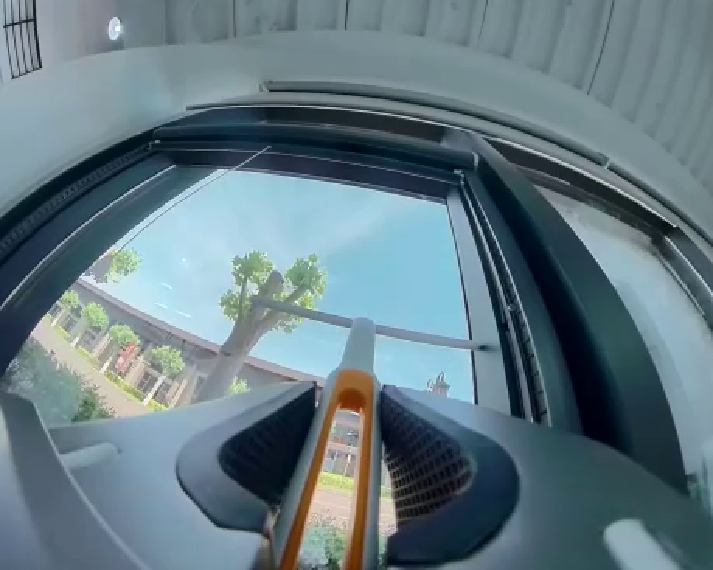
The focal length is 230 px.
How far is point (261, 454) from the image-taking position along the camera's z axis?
64 mm

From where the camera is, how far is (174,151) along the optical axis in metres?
0.461

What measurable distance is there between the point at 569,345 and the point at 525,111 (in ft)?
4.123

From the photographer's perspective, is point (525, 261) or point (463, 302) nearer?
point (525, 261)

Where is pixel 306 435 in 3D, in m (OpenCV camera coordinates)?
(-0.021, 0.064, 0.090)

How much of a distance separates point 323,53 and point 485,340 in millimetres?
1326

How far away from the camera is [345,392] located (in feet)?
0.337

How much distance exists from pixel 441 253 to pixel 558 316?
8.35 inches

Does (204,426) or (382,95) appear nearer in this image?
(204,426)

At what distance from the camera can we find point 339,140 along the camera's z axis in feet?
1.404

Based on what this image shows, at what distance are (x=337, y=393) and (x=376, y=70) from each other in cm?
127.4

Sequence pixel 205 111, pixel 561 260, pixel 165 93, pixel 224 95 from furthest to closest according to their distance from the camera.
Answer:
pixel 224 95, pixel 205 111, pixel 165 93, pixel 561 260

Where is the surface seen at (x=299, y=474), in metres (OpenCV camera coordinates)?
(-0.020, 0.068, 0.071)

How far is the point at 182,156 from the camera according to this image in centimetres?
47.3

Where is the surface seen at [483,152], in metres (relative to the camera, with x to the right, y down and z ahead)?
(0.284, -0.289, 0.441)

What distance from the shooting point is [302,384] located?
9.5 cm

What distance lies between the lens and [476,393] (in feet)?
0.696

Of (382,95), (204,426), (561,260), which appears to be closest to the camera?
(204,426)

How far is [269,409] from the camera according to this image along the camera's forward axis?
71 millimetres

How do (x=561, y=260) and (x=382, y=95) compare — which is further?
(x=382, y=95)

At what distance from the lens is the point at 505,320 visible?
0.669 feet

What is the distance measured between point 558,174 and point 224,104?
1511 millimetres

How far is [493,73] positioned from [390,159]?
958mm
